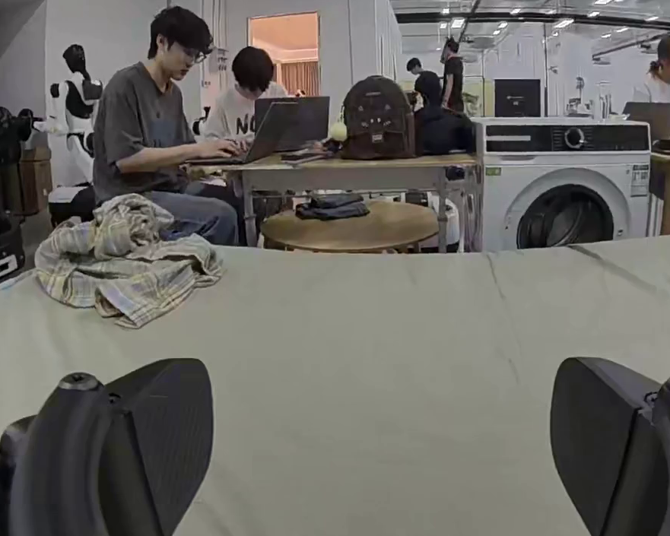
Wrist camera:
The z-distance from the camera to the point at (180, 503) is 0.10 m.
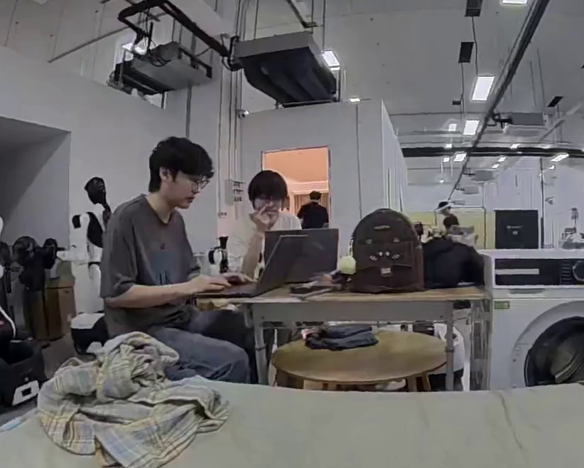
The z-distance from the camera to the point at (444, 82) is 7.38 m.
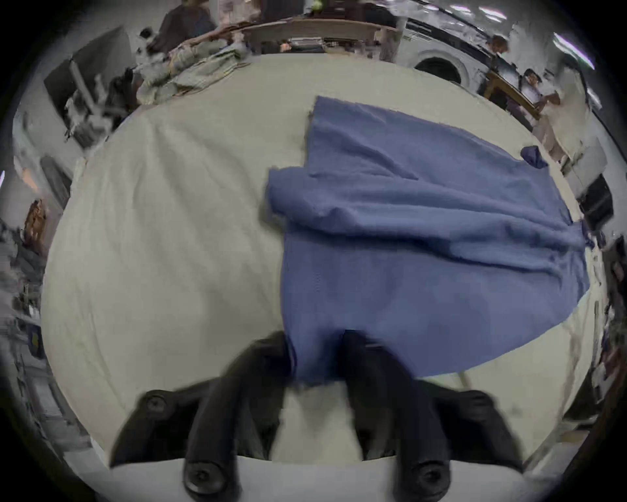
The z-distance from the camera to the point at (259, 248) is 0.12 m.
